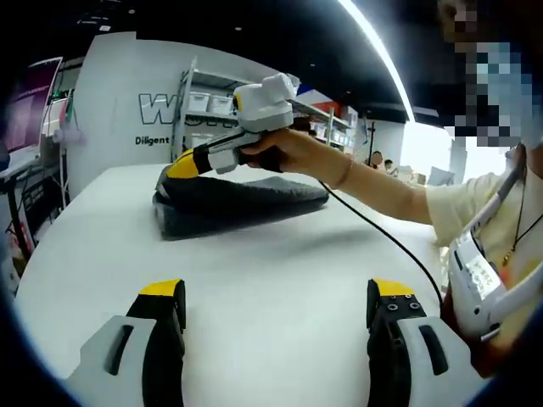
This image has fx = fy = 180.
**Question:** How far is the bare white worktop at (271, 254) from where the picture was taken (centimeters)? Round it. Digits only.
**Answer:** 21

**Question:** Does point (270, 280) or point (358, 261) sit farther from the camera?
**Answer:** point (358, 261)

**Question:** Point (273, 125) or point (263, 335), which one's closer?
**Answer:** point (263, 335)

**Question:** In terms of depth, which comes first from the camera: point (235, 348) or point (423, 256)?
**Answer:** point (235, 348)

**Question:** How far apart, point to point, are point (310, 65) and the bare white worktop at (271, 254) (centimeters)? Round it. Digits only.
**Answer:** 379

**Question:** How far from the camera would you say point (310, 65) is (centimeters)? Round it. Digits only.
**Answer:** 271

